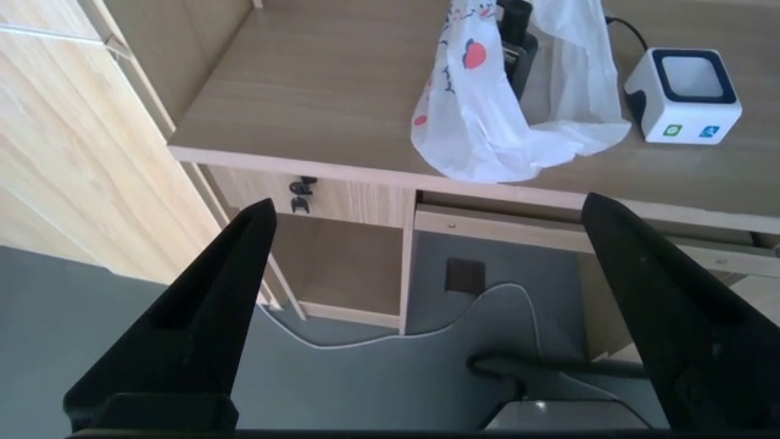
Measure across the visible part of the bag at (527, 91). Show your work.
Actual size ~ 24.4 cm
Opposite edges: (424, 91), (617, 91)
Size in pixels = 617 - 424 = 193 px
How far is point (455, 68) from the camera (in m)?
0.422
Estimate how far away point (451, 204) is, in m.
0.578
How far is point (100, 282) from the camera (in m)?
1.217
